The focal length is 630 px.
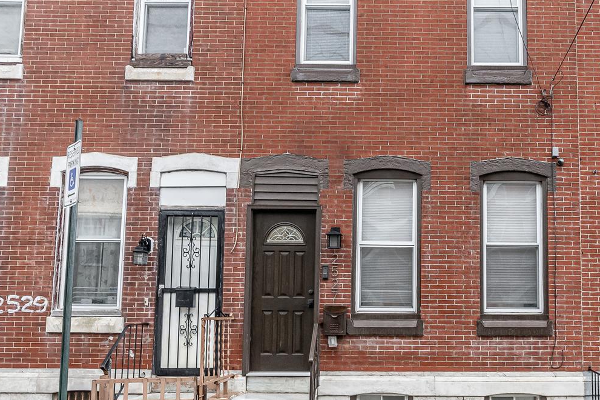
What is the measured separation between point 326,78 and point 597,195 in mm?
4444

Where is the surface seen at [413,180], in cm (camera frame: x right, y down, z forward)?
(171, -29, 939)

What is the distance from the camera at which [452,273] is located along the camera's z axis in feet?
29.7

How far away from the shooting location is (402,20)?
9670 mm

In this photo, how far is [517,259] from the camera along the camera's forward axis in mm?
9071

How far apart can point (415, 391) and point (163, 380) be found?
3.36m

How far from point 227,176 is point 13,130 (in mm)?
3299

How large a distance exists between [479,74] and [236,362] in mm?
5532

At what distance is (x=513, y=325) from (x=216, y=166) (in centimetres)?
495

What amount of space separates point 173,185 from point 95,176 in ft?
4.05

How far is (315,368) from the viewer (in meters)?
8.57

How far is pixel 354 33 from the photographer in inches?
387

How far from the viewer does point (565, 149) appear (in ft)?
29.6

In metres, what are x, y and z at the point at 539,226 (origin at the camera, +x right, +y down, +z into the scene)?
(3.57, 0.40, 9.00)

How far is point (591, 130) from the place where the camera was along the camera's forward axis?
899cm

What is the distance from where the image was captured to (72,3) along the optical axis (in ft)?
34.7

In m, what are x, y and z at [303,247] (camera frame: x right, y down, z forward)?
(0.09, 0.71, 9.55)

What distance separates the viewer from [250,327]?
9488 mm
